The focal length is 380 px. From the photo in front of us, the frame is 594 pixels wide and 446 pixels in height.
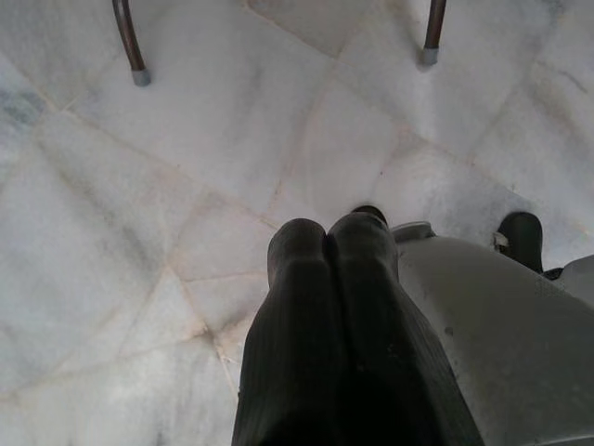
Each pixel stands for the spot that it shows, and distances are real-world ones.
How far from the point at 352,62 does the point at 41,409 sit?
2.592ft

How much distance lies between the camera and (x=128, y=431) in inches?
25.91

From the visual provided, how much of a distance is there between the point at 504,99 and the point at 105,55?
646mm

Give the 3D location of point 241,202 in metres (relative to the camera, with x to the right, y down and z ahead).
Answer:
(-0.093, -0.034, 0.620)

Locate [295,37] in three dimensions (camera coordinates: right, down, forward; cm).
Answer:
(-0.5, -29.5, 60.2)

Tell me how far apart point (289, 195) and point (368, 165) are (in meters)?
0.136

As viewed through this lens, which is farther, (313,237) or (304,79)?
(304,79)

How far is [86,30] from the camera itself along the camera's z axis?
2.001ft

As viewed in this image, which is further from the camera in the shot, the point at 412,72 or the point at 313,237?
the point at 412,72

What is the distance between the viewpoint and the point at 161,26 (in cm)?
60.1

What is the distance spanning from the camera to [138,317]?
0.641m

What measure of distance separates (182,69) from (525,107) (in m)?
0.553

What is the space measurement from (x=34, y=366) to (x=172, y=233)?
0.339 meters

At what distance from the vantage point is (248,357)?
70 mm

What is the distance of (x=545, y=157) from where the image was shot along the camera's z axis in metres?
0.607

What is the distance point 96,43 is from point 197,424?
2.149 feet

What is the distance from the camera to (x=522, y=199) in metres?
0.611

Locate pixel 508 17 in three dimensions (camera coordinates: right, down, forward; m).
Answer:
(0.332, -0.326, 0.598)

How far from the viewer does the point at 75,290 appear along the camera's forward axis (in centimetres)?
64.0

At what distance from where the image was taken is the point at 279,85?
0.607 m
